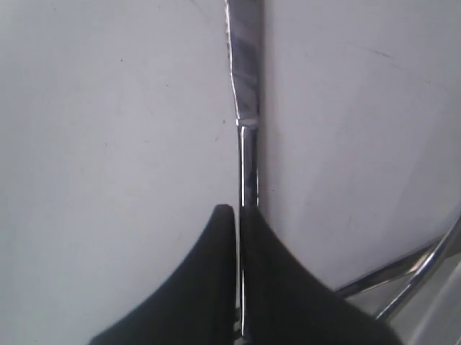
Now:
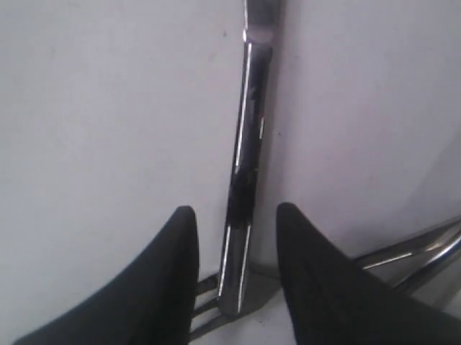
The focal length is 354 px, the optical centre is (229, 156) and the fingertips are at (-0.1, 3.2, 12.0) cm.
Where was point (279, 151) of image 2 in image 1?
[275, 204]
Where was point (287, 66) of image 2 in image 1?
[272, 140]
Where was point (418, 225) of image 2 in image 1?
[393, 252]
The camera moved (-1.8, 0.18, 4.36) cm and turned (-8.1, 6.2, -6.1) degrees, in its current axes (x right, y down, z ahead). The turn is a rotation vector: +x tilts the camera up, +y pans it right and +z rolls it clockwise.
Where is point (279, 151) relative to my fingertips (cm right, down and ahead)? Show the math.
Match in image 1: (275, 204)
Lens distortion: small
Corrected for the turn = (275, 204) rotated by (8.1, -6.2, 6.1) degrees = (234, 156)
Disparity in x = 234 − 279 = -45 px
Pixels from centre = 234 − 229 = 5 px
Depth = (focal length × move right − pixels from centre × move ahead) / disparity = (354 × (-1.8) − 5 × 4.36) / (-45) = (-637.2 − 21.8) / (-45) = -659 / (-45) = 14.6 cm
Right of the camera = (x − centre x) × depth / focal length = (279 − 229) × 14.6 / 354 = 2.1 cm
Down from the camera = (y − centre y) × depth / focal length = (151 − 156) × 14.6 / 354 = -0.2 cm
Offset = (right, down, depth) − fingertips = (2.1, -0.2, 14.6) − (-0.1, 3.2, 12.0) = (2.2, -3.4, 2.6) cm
Would closing now pinch that exact spot? no
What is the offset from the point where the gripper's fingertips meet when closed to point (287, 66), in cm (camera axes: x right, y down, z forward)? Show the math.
Match in image 1: (272, 140)
Lens distortion: small
Corrected for the turn = (272, 140) rotated by (8.1, -6.2, 6.1) degrees = (238, 92)
Disparity in x = 238 − 287 = -49 px
Pixels from centre = 238 − 229 = 9 px
Depth = (focal length × move right − pixels from centre × move ahead) / disparity = (354 × (-1.8) − 9 × 4.36) / (-49) = (-637.2 − 39.24) / (-49) = -676.44 / (-49) = 13.8 cm
Right of the camera = (x − centre x) × depth / focal length = (287 − 229) × 13.8 / 354 = 2.3 cm
Down from the camera = (y − centre y) × depth / focal length = (66 − 156) × 13.8 / 354 = -3.5 cm
Offset = (right, down, depth) − fingertips = (2.3, -3.5, 13.8) − (-0.1, 3.2, 12.0) = (2.4, -6.7, 1.8) cm
Would closing now pinch that exact spot? no
